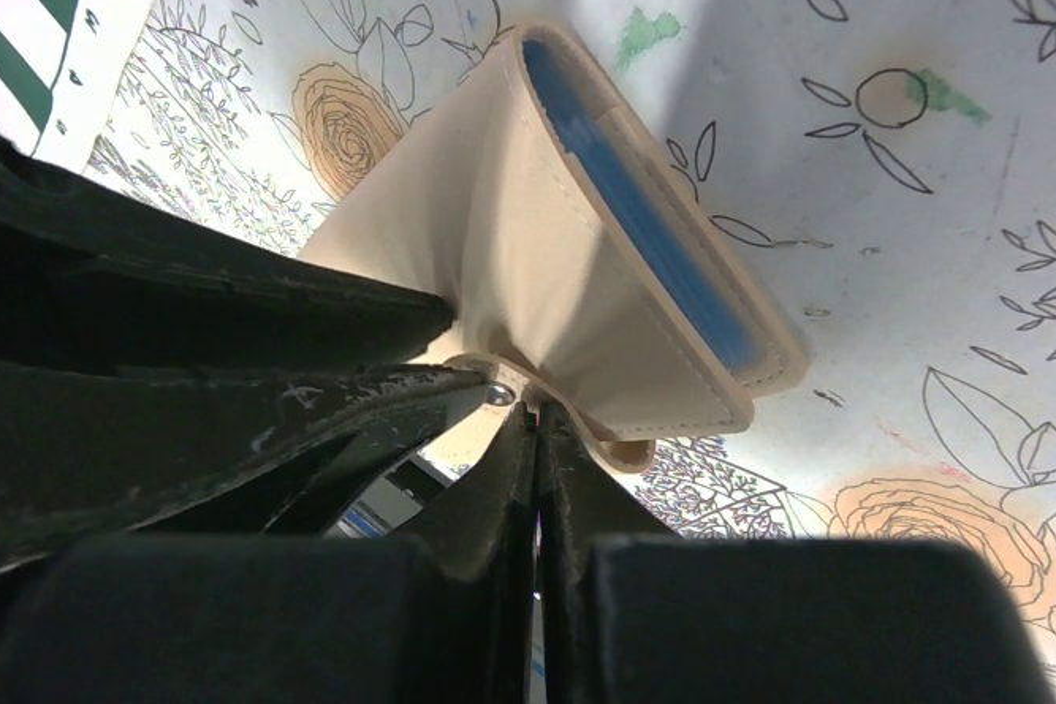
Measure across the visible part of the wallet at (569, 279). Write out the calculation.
Real size ≈ 8.0 cm
Opposite edges: (414, 124), (722, 432)
Size in the image = √((722 − 414)² + (432 − 124)²) = 436 px
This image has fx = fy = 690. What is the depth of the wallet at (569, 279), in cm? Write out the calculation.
Depth = focal length × real size ÷ size in the image = 690 × 8.0 ÷ 436 = 12.7 cm
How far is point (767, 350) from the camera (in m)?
0.120
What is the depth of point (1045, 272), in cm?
8.9
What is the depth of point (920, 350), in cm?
10.6
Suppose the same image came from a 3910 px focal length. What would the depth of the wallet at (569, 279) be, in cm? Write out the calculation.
Depth = focal length × real size ÷ size in the image = 3910 × 8.0 ÷ 436 = 71.7 cm
